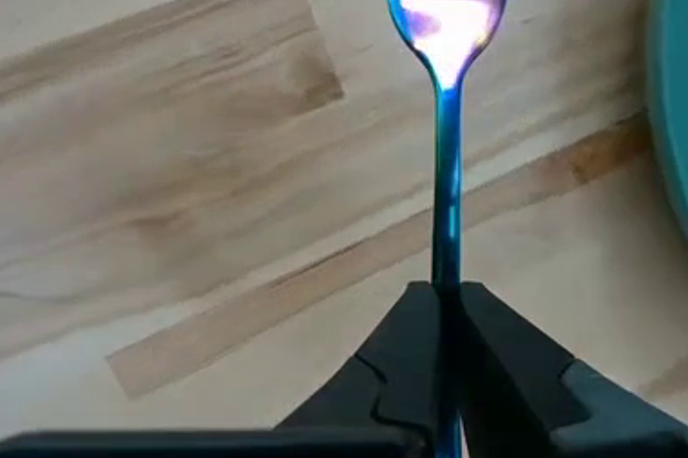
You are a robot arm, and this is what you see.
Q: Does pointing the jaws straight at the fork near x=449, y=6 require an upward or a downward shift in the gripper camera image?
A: up
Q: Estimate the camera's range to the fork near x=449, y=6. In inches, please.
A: 4.2 in
